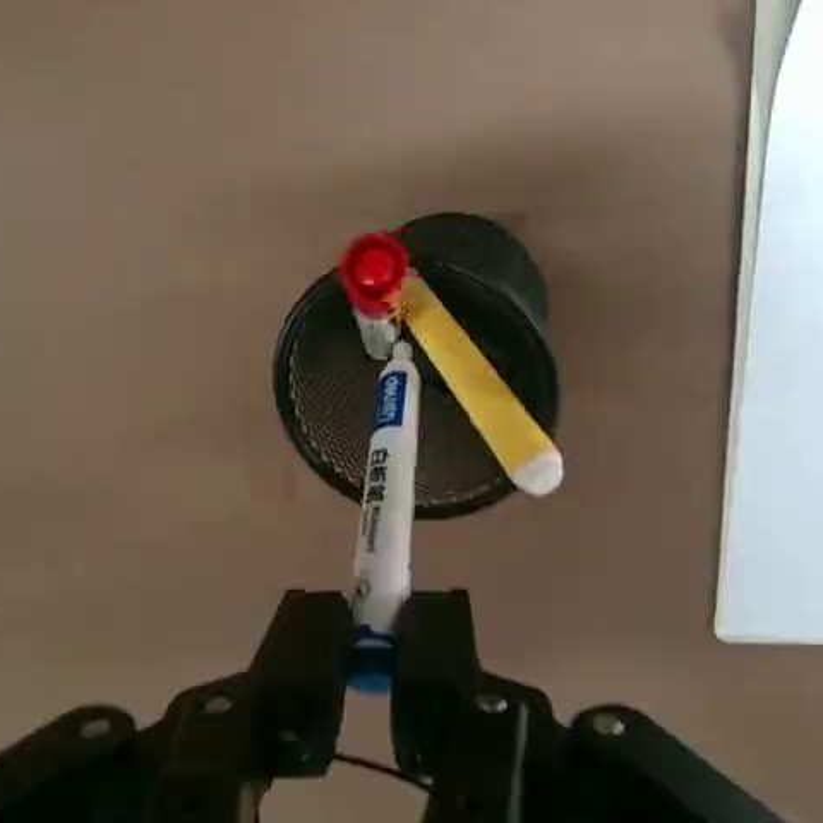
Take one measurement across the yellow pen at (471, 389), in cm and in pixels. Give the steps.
Actual span ≈ 1.5 cm
Opposite edges: (457, 399), (496, 373)
Span in pixels = √((496 − 457)² + (399 − 373)²) = 47 px
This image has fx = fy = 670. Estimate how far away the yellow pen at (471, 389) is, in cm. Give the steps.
Distance from the camera = focal length × actual span / span in pixels = 670 × 1.5 / 47 = 21.4 cm
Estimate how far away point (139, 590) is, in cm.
39.4
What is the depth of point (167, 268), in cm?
30.1
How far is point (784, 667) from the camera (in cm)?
34.1
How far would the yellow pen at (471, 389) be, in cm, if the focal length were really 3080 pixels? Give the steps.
Distance from the camera = focal length × actual span / span in pixels = 3080 × 1.5 / 47 = 98.3 cm
